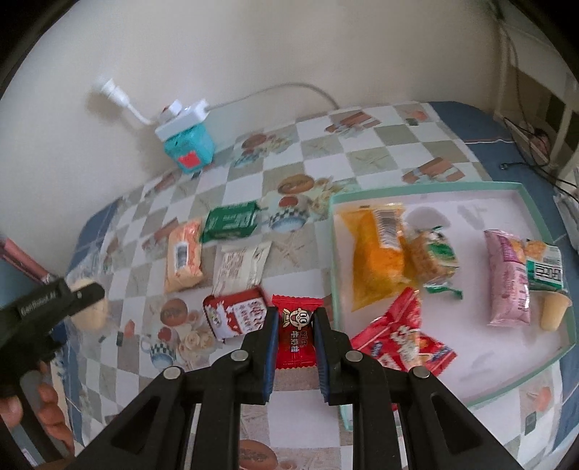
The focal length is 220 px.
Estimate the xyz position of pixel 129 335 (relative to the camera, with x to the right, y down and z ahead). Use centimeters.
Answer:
(-25.5, 12.5, 26.1)

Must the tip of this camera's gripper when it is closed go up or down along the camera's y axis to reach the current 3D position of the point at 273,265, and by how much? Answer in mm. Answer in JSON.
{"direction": "up", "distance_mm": 24}

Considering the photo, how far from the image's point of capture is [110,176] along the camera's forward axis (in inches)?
17.29

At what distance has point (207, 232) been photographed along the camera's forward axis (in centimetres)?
27.7

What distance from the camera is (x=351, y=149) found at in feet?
1.03

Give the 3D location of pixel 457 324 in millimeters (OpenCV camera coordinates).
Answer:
(159, 67, 164)

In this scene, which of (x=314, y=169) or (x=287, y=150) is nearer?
(x=314, y=169)

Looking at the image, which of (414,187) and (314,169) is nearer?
(414,187)

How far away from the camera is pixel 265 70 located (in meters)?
0.30

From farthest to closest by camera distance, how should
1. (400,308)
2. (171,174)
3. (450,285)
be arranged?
(171,174) → (450,285) → (400,308)

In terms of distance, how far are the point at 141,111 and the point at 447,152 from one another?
58.7cm

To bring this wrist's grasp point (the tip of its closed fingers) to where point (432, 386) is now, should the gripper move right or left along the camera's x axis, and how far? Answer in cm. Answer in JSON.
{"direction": "right", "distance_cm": 4.8}

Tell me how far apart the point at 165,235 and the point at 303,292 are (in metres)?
0.26

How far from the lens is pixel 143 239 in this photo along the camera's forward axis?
35.5 centimetres

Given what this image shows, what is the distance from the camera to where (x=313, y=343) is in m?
0.12

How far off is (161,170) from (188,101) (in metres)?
0.21

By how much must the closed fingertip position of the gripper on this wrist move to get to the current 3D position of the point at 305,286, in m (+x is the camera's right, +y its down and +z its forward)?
(0.012, -0.004, 0.101)

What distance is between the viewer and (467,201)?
218 millimetres

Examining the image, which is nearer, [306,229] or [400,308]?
[400,308]

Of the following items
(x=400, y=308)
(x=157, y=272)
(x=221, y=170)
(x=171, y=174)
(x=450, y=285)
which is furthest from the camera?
(x=171, y=174)

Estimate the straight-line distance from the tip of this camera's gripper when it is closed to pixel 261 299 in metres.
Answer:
0.07

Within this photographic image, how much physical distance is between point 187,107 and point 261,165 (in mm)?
200

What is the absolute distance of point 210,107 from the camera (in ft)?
1.06

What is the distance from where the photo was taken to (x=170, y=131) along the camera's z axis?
0.33 m

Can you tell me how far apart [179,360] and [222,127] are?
0.44 meters

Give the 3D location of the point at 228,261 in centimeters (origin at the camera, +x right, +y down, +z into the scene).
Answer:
(-7.4, 0.8, 24.8)

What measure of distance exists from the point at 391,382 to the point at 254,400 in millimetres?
50
